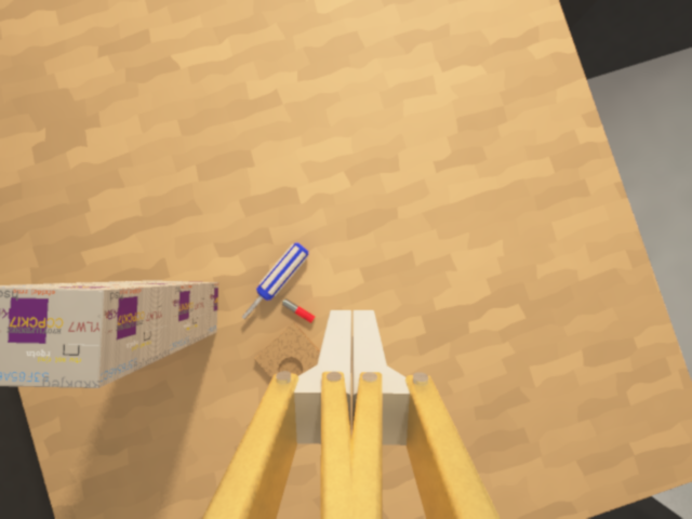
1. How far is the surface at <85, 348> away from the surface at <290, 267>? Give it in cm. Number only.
23.4
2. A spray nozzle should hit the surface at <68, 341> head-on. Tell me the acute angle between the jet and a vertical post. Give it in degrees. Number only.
0
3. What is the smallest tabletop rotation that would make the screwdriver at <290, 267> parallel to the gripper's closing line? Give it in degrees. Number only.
51
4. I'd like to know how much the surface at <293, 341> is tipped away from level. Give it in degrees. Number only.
0
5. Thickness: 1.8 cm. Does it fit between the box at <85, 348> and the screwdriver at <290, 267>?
yes
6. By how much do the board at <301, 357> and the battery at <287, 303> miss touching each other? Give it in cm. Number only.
1.1
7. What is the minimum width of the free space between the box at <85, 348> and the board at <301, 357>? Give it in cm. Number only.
5.9
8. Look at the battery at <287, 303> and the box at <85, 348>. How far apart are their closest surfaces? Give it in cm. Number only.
8.2
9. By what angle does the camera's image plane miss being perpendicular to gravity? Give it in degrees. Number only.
3
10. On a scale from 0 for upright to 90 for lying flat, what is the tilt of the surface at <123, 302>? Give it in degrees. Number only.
0
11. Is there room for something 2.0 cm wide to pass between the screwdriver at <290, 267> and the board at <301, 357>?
yes
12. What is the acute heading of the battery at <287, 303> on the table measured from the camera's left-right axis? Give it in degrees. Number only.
32
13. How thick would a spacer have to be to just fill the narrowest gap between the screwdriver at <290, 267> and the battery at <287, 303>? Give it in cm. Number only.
1.1
